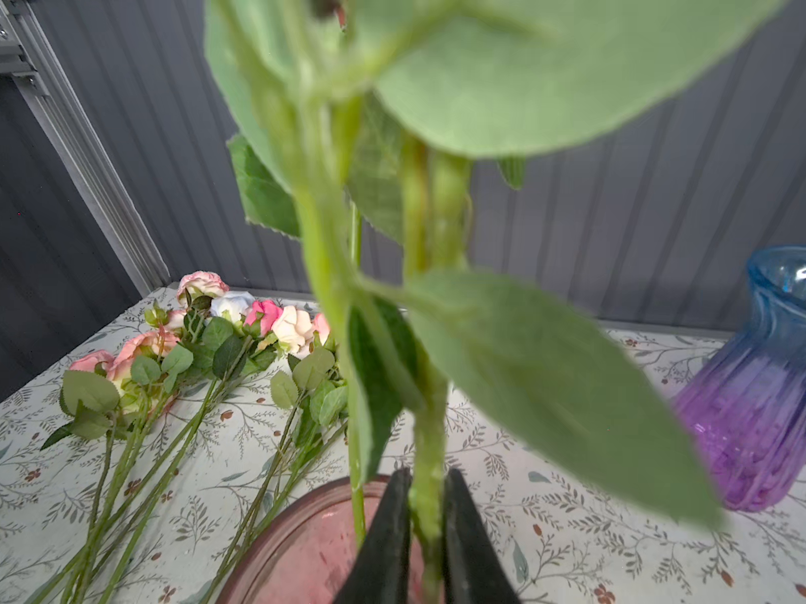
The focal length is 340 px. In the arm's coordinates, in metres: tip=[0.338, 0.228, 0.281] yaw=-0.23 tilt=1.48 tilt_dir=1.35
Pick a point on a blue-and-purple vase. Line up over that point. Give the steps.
Blue-and-purple vase: pixel (799, 391)
Going straight down, the gripper lands at: (423, 487)
Offset right in the image ≈ 0.282 m
Offset up in the image ≈ 0.126 m
Image right, in the arm's axes = (cos(yaw), sin(yaw)) = (cos(-0.23), sin(-0.23)) = (0.974, -0.228)
Image up, in the arm's axes = (-sin(yaw), cos(yaw)) = (0.228, 0.974)
Move = offset right × image right + offset up × image up = 0.282 × (0.974, -0.228) + 0.126 × (0.228, 0.974) = (0.303, 0.058) m
Goal = tip + move = (0.338, 0.228) + (0.303, 0.058) = (0.641, 0.286) m
Distance to move = √(0.303² + 0.058²) = 0.309 m
Lined up to begin with (within 0.02 m)? 0.309 ≥ 0.02, so no
